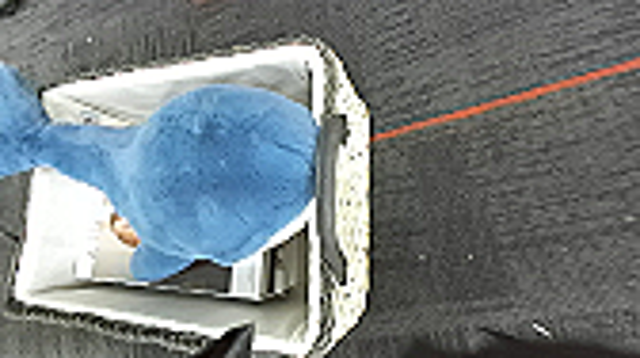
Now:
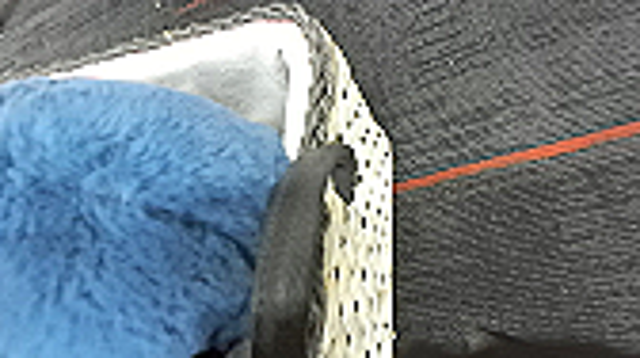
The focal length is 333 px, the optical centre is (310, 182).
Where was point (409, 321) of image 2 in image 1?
[377, 221]
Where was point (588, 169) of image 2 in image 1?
[486, 124]
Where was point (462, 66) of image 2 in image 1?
[415, 55]
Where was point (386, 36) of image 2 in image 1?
[364, 30]
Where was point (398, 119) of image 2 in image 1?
[372, 92]
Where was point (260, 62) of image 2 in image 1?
[291, 66]
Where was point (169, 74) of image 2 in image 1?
[234, 71]
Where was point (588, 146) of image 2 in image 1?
[487, 110]
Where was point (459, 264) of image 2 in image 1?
[408, 186]
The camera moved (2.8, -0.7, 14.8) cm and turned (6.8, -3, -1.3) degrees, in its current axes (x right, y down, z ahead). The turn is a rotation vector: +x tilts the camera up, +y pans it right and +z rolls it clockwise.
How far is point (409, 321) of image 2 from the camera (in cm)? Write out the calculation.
Match in image 1: (377, 221)
Lens distortion: small
Corrected for the turn = (377, 221) rotated by (-6.8, 3, 1.3) degrees = (396, 264)
Shift in y = 264 - 321 = -57 px
Pixels from centre = 264 - 182 = 82 px
Depth = (focal length * move down - pixels from centre * move ahead) / shift = (333 * (-0.7) - 82 * 14.8) / (-57) = (-233.1 - 1213.6) / (-57) = -1446.7 / (-57) = 25.4 cm
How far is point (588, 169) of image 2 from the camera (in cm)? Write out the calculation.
Match in image 1: (486, 124)
Lens distortion: small
Corrected for the turn = (486, 124) rotated by (-6.8, 3, 1.3) degrees = (507, 167)
Shift in x = 507 - 588 = -81 px
Pixels from centre = 507 - 310 = 197 px
Depth = (focal length * move right - pixels from centre * move ahead) / shift = (333 * 2.8 - 197 * 14.8) / (-81) = (932.4 - 2915.6) / (-81) = -1983.2 / (-81) = 24.5 cm
